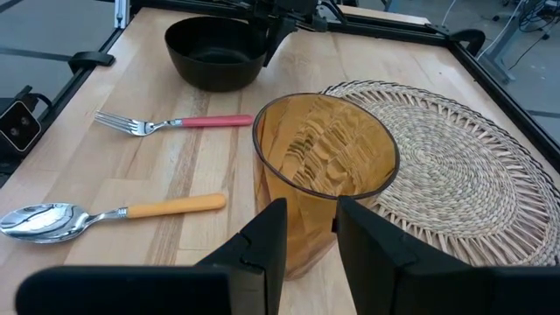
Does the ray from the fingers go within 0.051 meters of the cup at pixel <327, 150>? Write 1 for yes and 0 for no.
1
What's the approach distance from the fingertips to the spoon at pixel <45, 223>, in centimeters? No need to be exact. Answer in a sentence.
In the pointing direction, the distance still to close between the jaws and the spoon at pixel <45, 223> is 11 centimeters.
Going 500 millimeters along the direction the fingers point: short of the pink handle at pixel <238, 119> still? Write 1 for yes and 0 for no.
0
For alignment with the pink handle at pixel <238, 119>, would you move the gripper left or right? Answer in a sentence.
In this image, the pink handle at pixel <238, 119> sits on the gripper's left.
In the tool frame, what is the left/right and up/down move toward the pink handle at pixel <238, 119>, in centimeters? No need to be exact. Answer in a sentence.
To line the gripper up with the pink handle at pixel <238, 119> in its own frame, it should move 7 centimeters left and 3 centimeters down.
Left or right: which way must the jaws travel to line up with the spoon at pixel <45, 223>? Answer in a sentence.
In this image, the spoon at pixel <45, 223> sits on the gripper's left.
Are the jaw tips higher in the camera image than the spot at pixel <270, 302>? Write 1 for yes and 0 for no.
1.
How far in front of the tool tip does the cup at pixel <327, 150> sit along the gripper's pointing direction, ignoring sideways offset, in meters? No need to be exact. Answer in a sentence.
The along-axis distance from the fingertips to the cup at pixel <327, 150> works out to 0.12 meters.
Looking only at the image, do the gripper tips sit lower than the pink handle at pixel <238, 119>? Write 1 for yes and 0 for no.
1.
